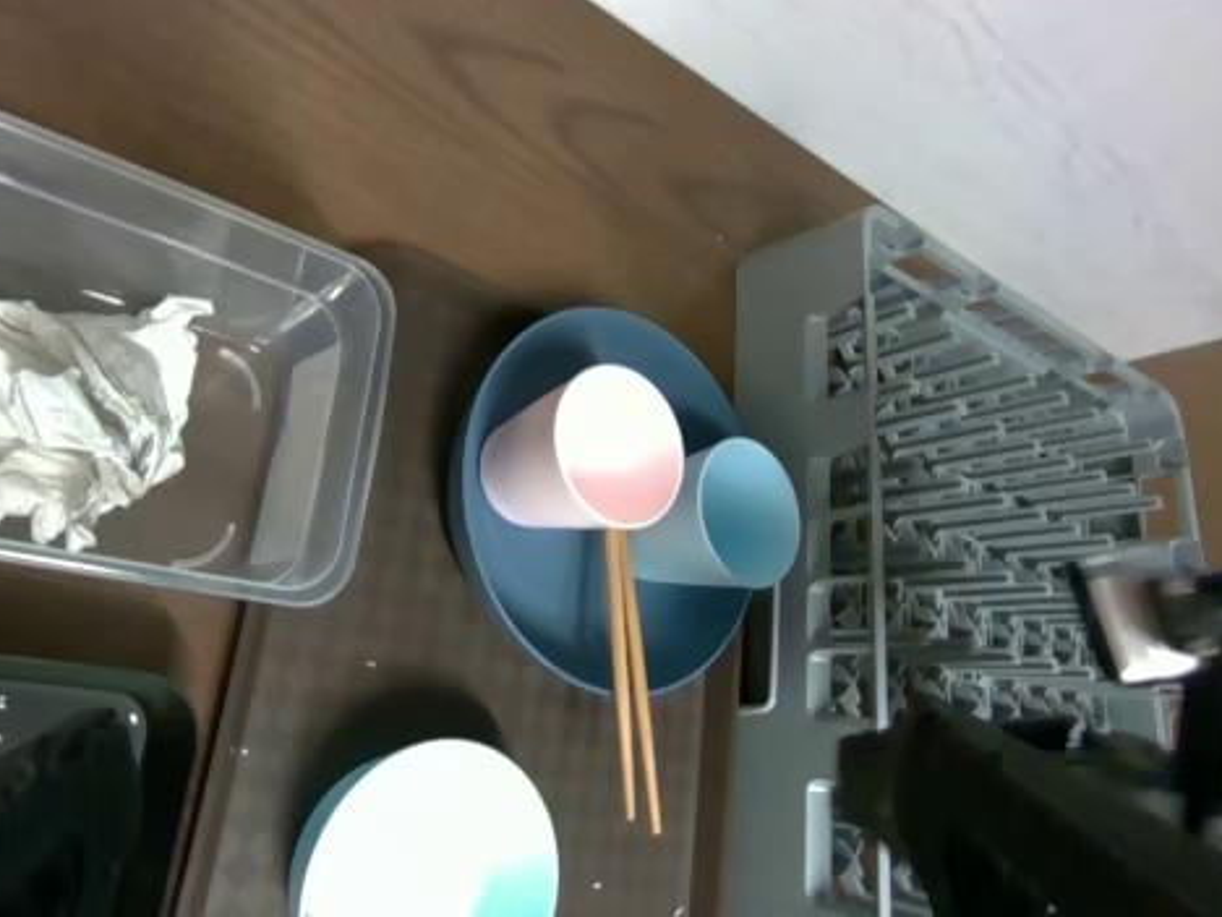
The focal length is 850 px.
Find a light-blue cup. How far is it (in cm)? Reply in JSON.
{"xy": [719, 542], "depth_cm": 45.1}
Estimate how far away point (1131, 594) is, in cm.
25.9
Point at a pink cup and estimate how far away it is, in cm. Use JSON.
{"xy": [586, 458], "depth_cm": 39.1}
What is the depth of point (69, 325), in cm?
31.4
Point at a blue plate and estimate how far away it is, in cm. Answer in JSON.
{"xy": [533, 568], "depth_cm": 45.5}
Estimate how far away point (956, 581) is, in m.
0.615
